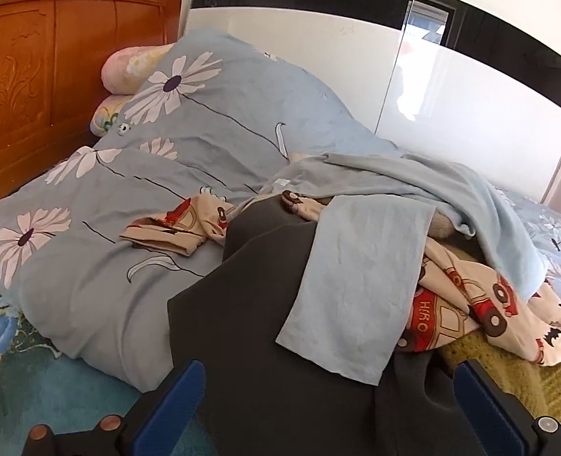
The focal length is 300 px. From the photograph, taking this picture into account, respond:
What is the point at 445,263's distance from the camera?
199 millimetres

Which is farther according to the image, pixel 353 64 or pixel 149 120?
pixel 353 64

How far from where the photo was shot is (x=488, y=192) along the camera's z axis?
0.918 ft

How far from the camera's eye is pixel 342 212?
22.0cm

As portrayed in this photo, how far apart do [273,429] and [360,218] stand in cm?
15.8

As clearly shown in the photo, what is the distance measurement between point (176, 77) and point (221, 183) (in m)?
0.305

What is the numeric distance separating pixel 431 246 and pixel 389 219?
0.039 metres

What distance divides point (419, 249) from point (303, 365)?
11.5 centimetres

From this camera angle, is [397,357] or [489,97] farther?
[489,97]

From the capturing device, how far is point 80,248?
0.274 meters

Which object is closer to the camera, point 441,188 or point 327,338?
point 327,338

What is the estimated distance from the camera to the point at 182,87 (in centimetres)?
55.6

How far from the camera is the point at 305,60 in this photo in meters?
1.130

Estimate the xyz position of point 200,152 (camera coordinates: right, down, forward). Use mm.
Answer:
(-140, -133, 501)

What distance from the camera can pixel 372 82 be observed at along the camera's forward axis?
1.132 m

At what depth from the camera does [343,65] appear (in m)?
1.117

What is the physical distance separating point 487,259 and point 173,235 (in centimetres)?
32.8

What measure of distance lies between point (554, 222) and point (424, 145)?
67.7cm

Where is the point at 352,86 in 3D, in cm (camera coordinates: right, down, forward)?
(28.5, -61.4, 115.7)

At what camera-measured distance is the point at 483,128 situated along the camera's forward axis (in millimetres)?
1097

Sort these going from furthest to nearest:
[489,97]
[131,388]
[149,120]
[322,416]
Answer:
[489,97]
[149,120]
[131,388]
[322,416]

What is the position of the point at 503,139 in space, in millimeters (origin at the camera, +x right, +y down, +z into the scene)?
(1020, -466, 1087)

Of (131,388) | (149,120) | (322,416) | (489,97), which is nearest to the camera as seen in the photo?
(322,416)
